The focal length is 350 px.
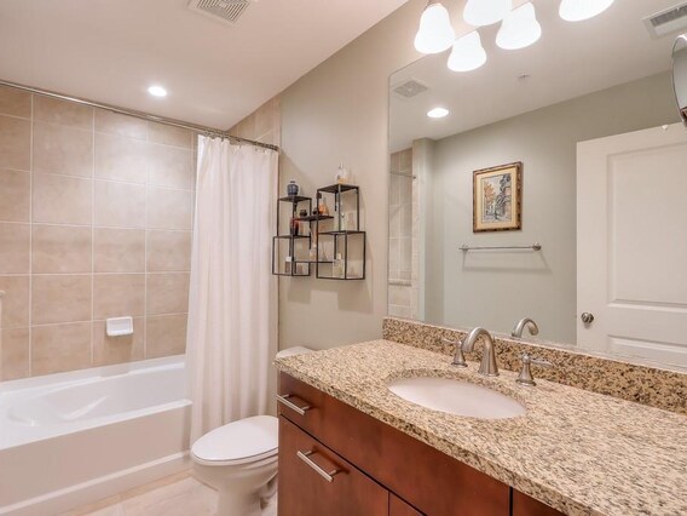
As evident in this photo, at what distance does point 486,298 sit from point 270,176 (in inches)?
63.9

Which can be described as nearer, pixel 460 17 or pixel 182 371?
pixel 460 17

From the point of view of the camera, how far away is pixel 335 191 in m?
1.92

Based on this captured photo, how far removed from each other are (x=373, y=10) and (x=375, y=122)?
493 millimetres

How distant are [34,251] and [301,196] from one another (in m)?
1.89

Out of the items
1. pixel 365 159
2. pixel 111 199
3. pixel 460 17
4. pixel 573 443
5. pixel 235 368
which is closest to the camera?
pixel 573 443

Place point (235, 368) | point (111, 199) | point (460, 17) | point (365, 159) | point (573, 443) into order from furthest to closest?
point (111, 199) > point (235, 368) > point (365, 159) > point (460, 17) > point (573, 443)

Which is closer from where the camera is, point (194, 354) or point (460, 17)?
point (460, 17)

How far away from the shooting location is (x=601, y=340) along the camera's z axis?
1042 millimetres

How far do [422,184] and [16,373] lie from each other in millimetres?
2843

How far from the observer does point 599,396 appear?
961 mm

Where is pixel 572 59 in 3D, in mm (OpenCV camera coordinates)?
(723, -625, 1109)

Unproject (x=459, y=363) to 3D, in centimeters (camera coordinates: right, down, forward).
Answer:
(40, 37, 121)

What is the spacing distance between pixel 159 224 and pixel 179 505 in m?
2.00

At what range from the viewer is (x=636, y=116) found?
3.18 ft

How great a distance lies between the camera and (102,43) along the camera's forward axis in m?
1.83

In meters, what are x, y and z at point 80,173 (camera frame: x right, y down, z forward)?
(-1.92, -0.61, 2.51)

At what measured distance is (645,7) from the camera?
3.16 ft

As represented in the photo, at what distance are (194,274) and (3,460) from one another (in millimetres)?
1211

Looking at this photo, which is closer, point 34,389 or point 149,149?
point 34,389

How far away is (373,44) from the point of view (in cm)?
174

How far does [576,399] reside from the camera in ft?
3.08

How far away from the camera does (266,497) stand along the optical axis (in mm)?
1832
